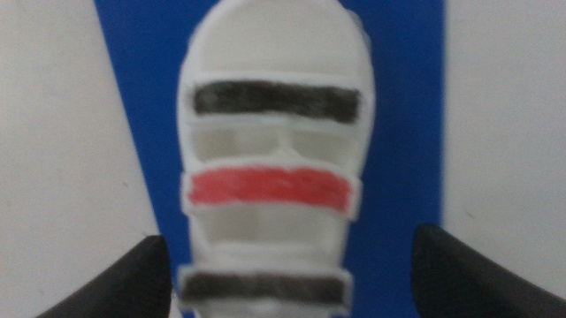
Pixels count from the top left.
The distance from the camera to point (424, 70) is 12 centimetres.
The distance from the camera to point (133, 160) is 13 centimetres.
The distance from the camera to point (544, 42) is 12 centimetres.
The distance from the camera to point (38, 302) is 15 centimetres.
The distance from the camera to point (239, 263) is 9 centimetres.
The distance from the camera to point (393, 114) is 13 centimetres.
